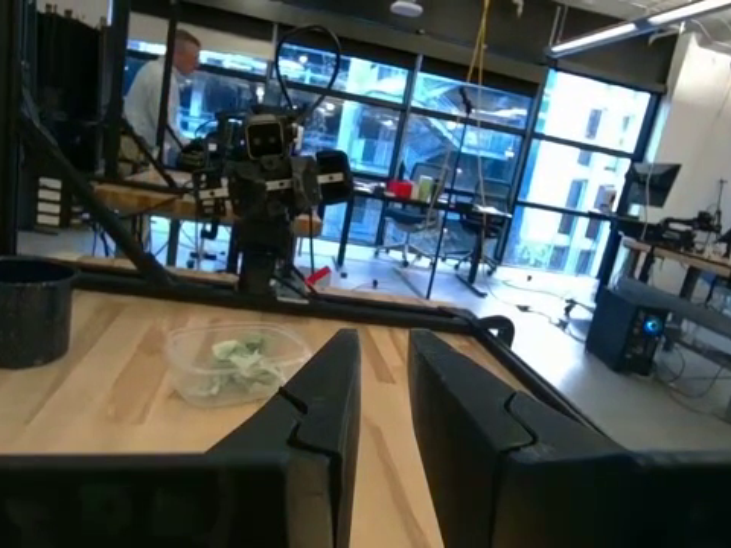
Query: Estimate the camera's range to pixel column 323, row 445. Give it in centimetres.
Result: It's about 6.0 centimetres away.
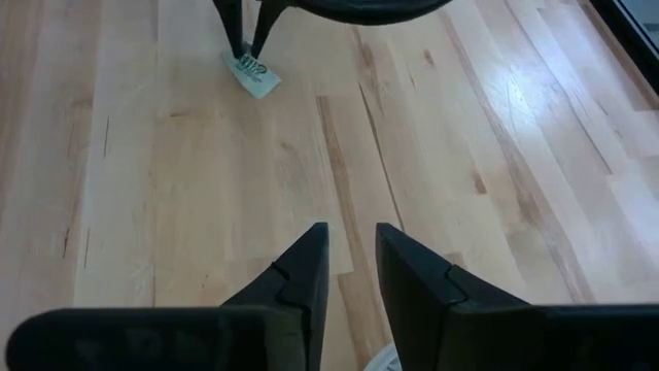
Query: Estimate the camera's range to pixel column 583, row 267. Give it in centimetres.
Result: It's about 27.1 centimetres away.
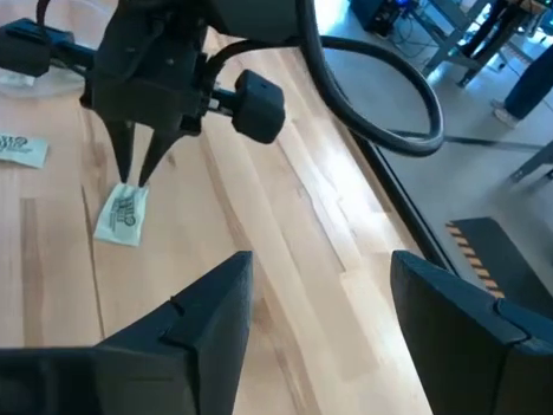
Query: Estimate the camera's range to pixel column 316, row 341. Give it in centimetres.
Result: It's about 33.3 centimetres away.
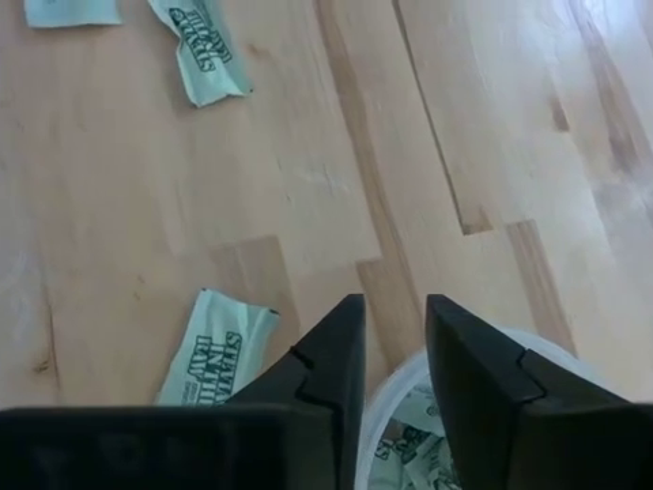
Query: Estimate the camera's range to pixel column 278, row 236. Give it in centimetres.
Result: It's about 19.2 centimetres away.
